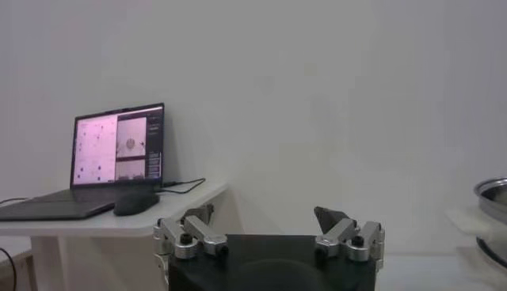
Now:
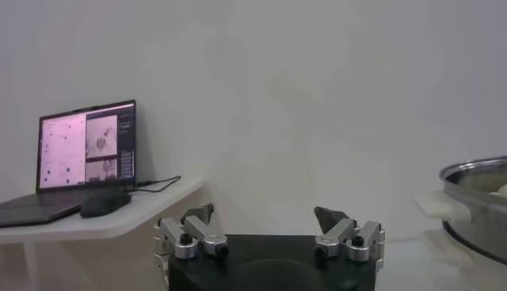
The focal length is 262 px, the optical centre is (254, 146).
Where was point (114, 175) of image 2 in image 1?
[142, 174]
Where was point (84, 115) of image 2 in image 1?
[115, 116]
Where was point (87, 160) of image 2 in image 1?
[117, 159]
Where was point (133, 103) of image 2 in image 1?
[161, 106]
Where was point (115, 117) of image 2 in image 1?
[144, 119]
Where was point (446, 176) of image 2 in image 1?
[481, 192]
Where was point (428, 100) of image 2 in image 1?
[461, 110]
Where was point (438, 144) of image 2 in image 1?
[471, 156]
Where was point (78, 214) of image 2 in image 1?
[112, 212]
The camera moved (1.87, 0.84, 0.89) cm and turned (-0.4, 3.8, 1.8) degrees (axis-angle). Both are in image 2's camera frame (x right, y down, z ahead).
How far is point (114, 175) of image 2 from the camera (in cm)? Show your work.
Same point in image 1: (142, 174)
Lens distortion: small
Corrected for the turn = (142, 174) rotated by (0.4, -3.8, -1.8) degrees = (122, 177)
Disparity in x = 122 − 114 = 8 px, too small to triangulate
Depth by eye ≈ 74.1 cm
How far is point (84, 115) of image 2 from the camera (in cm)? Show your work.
Same point in image 1: (115, 116)
Lens distortion: small
Corrected for the turn = (115, 116) rotated by (0.4, -3.8, -1.8) degrees = (91, 118)
Disparity in x = 91 − 84 = 7 px, too small to triangulate
Depth by eye ≈ 79.5 cm
